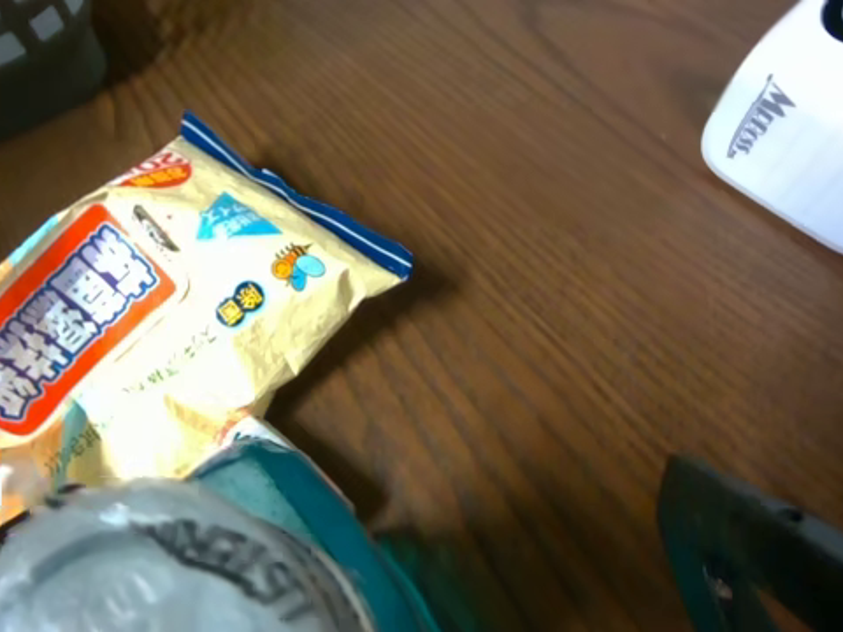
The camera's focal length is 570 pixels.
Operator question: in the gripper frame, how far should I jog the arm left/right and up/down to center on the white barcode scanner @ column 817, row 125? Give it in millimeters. Move 163 mm right and 49 mm up.
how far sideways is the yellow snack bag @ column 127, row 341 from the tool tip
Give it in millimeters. Approximately 87 mm left.
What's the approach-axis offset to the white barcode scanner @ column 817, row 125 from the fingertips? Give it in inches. It's 5.6 in.
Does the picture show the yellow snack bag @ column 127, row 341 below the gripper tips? No.
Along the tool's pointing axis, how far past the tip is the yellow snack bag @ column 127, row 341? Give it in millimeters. The yellow snack bag @ column 127, row 341 is 114 mm ahead.
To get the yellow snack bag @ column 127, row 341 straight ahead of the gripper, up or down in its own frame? Go down.
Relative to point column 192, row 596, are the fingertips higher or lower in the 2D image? The fingertips are higher in the 2D image.
